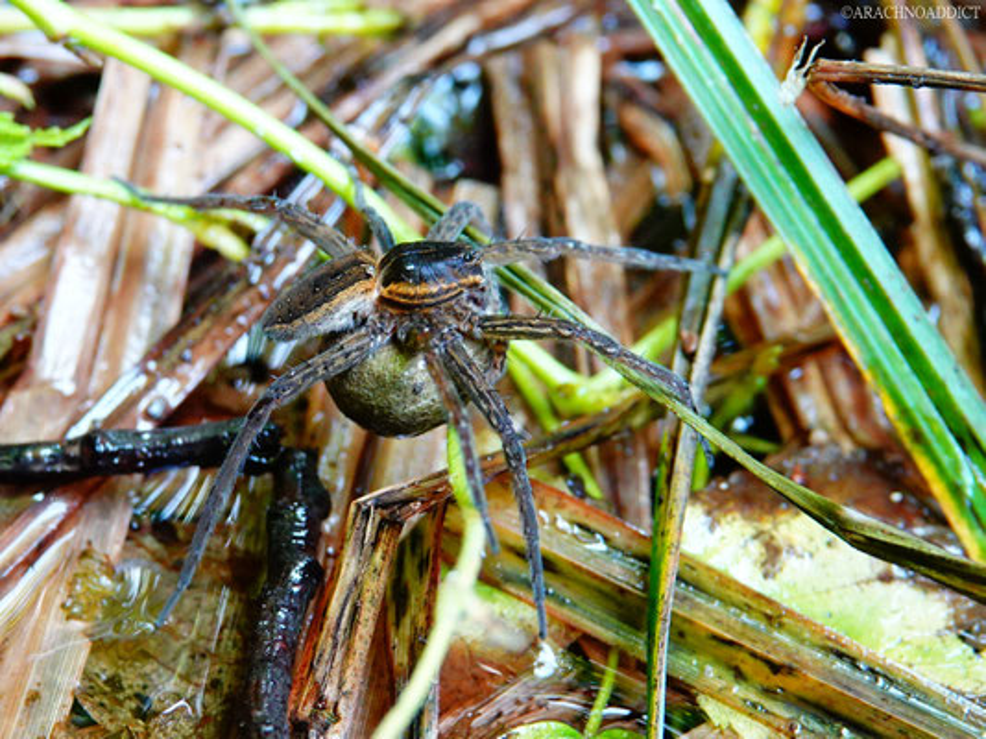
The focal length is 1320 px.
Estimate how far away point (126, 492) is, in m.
0.110
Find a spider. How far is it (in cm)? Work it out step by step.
Location: (416, 344)
Edge pixels: (266, 388), (709, 266)
Apparent size = √((709 − 266)² + (388 − 266)²) = 459 px
Physical size ≈ 3.6 cm
Depth = focal length × physical size ÷ apparent size = 1320 × 3.6 ÷ 459 = 10.4 cm
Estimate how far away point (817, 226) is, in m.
0.111
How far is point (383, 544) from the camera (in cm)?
9.8
